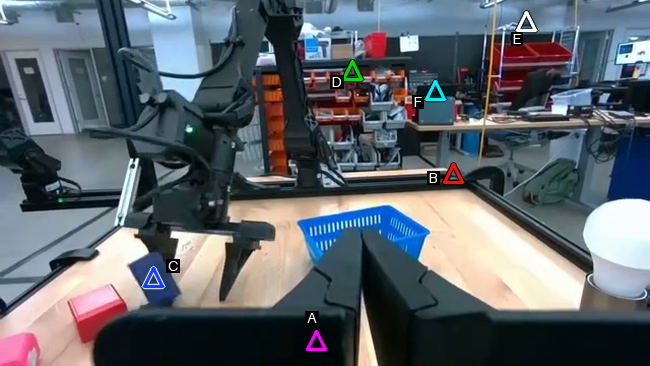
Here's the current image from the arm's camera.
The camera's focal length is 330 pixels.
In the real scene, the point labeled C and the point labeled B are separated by 0.66 m, point to point.
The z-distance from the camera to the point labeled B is 0.78 m.
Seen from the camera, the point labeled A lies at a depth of 0.03 m.
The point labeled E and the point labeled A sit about 4.86 m from each other.
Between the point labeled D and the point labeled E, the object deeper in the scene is the point labeled E.
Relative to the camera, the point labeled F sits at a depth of 2.04 m.
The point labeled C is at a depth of 0.38 m.
